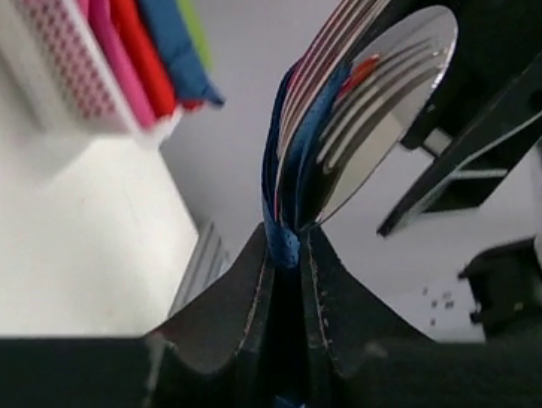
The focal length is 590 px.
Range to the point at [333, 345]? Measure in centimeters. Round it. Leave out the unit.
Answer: 8
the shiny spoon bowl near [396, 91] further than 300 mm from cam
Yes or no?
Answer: No.
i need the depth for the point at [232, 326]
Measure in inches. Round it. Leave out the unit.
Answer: 3
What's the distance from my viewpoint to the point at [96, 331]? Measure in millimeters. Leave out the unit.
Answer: 568
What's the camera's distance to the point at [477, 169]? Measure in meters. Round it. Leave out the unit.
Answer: 0.25
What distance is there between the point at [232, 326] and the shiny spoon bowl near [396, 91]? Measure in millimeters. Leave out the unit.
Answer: 68
